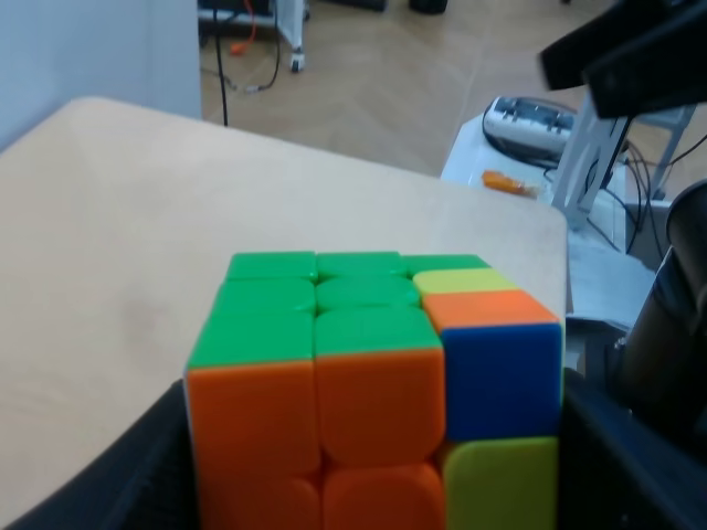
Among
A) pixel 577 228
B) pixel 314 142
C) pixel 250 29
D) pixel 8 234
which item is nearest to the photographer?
pixel 8 234

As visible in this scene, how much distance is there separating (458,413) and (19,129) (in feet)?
2.605

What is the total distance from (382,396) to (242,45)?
2934 millimetres

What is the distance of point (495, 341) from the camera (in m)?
0.094

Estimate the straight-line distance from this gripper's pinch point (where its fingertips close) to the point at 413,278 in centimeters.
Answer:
2.7

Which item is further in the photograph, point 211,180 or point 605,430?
point 211,180

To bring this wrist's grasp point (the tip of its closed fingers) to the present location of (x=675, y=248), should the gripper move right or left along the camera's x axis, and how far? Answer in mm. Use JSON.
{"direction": "right", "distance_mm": 178}

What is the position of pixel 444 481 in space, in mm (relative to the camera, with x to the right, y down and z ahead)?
(13, 31, 98)

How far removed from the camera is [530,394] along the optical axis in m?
0.097

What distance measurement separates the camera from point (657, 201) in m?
1.301

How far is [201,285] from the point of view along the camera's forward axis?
0.588 m

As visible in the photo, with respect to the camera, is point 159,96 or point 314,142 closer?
point 159,96

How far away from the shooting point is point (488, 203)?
2.387 feet

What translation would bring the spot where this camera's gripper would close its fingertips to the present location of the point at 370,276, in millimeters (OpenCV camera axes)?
(-1, -26, 4)

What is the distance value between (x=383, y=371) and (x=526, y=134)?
1.196 meters

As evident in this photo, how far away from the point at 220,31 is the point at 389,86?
822 mm

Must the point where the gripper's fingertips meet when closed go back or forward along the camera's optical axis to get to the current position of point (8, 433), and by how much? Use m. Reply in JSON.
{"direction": "forward", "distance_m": 0.340}

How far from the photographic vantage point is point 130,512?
0.257ft

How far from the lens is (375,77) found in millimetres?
2692

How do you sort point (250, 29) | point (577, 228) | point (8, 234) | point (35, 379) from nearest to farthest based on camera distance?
point (35, 379) → point (8, 234) → point (577, 228) → point (250, 29)

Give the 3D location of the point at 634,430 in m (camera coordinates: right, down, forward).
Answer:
(0.038, 0.022, 0.093)

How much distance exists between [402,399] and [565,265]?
59.9 centimetres

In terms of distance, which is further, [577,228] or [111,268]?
[577,228]

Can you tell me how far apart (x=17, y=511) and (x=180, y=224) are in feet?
0.999

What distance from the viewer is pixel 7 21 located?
2.318 ft

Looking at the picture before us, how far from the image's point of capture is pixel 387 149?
7.455ft

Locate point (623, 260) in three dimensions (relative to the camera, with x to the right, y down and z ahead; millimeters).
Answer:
(378, -10, 963)
